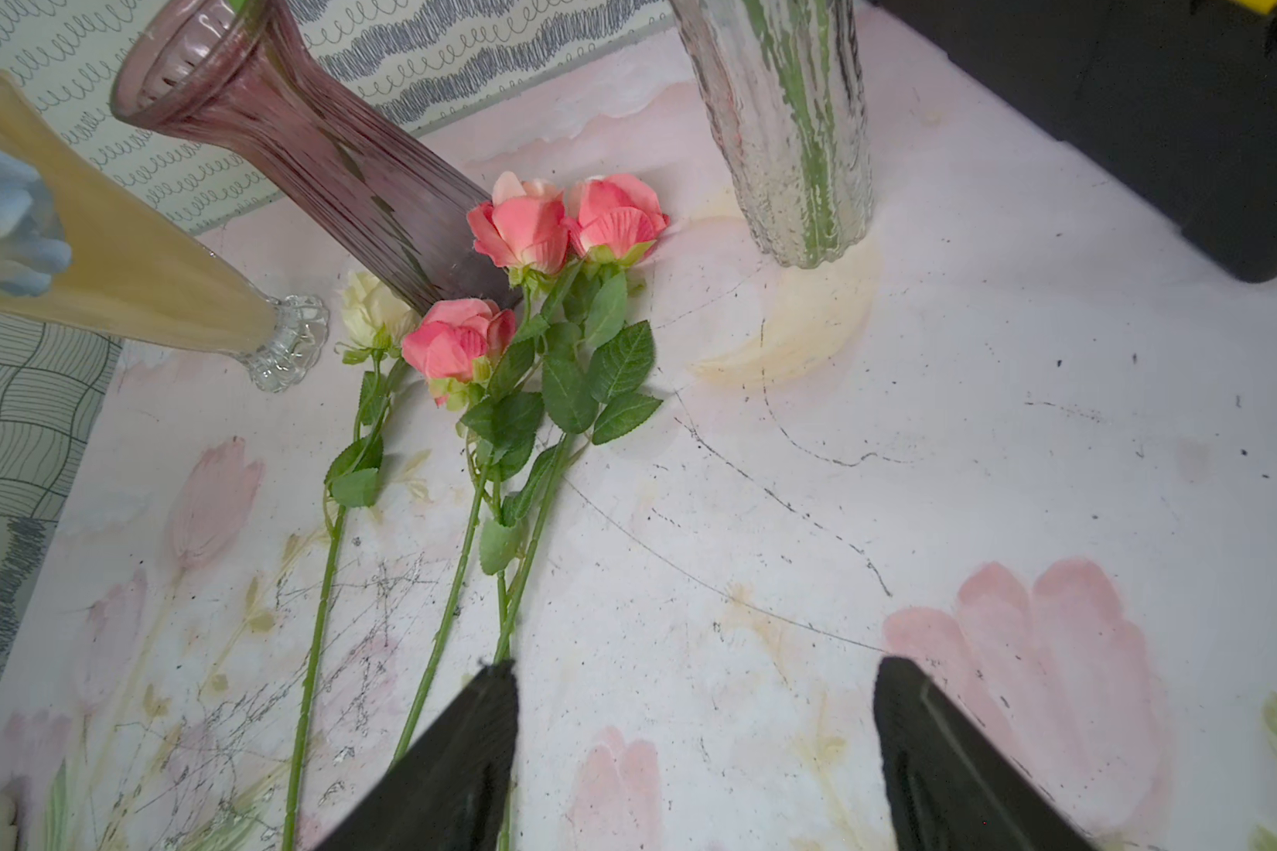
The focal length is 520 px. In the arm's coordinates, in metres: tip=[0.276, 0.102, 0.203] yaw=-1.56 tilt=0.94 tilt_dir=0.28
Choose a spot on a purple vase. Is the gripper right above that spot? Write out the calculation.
Purple vase: at (220, 79)
Going straight down, the gripper lands at: (824, 664)
Offset right in the picture ≈ -0.215 m
Offset up in the picture ≈ 0.217 m
Picture right, in the arm's axes = (cos(yaw), sin(yaw)) = (cos(-1.56), sin(-1.56)) = (0.011, -1.000)
Picture up, in the arm's axes = (-sin(yaw), cos(yaw)) = (1.000, 0.011)
Move = offset right × picture right + offset up × picture up = -0.215 × (0.011, -1.000) + 0.217 × (1.000, 0.011) = (0.215, 0.217) m
Goal = tip + move = (0.276, 0.102) + (0.215, 0.217) = (0.491, 0.319) m
Distance to move = √(0.215² + 0.217²) = 0.305 m
Lined up (within 0.02 m)? 0.305 ≥ 0.02, so no
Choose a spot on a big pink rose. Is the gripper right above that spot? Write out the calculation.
Big pink rose: at (617, 220)
Going straight down, the gripper lands at: (824, 664)
Offset right in the picture ≈ -0.107 m
Offset up in the picture ≈ 0.250 m
Picture right, in the arm's axes = (cos(yaw), sin(yaw)) = (cos(-1.56), sin(-1.56)) = (0.011, -1.000)
Picture up, in the arm's axes = (-sin(yaw), cos(yaw)) = (1.000, 0.011)
Move = offset right × picture right + offset up × picture up = -0.107 × (0.011, -1.000) + 0.250 × (1.000, 0.011) = (0.249, 0.110) m
Goal = tip + move = (0.276, 0.102) + (0.249, 0.110) = (0.525, 0.212) m
Distance to move = √(0.249² + 0.110²) = 0.272 m
Lined up (within 0.02 m)? 0.272 ≥ 0.02, so no
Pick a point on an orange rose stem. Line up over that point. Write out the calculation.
Orange rose stem: at (478, 482)
Going straight down, the gripper lands at: (824, 664)
Offset right in the picture ≈ -0.213 m
Offset up in the picture ≈ 0.097 m
Picture right, in the arm's axes = (cos(yaw), sin(yaw)) = (cos(-1.56), sin(-1.56)) = (0.011, -1.000)
Picture up, in the arm's axes = (-sin(yaw), cos(yaw)) = (1.000, 0.011)
Move = offset right × picture right + offset up × picture up = -0.213 × (0.011, -1.000) + 0.097 × (1.000, 0.011) = (0.095, 0.214) m
Goal = tip + move = (0.276, 0.102) + (0.095, 0.214) = (0.371, 0.316) m
Distance to move = √(0.095² + 0.214²) = 0.234 m
Lined up to begin with (within 0.02 m)? 0.234 ≥ 0.02, so no
